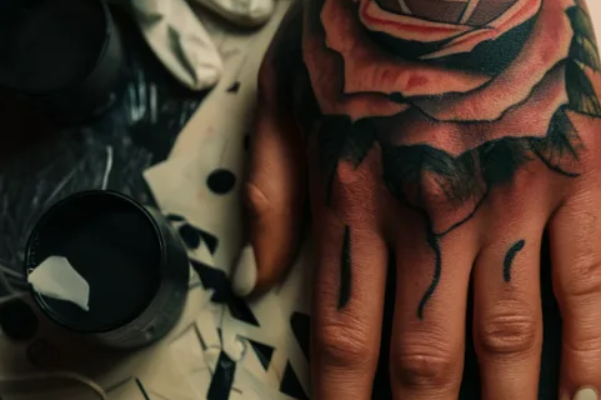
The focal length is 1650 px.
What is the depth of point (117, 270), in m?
0.46
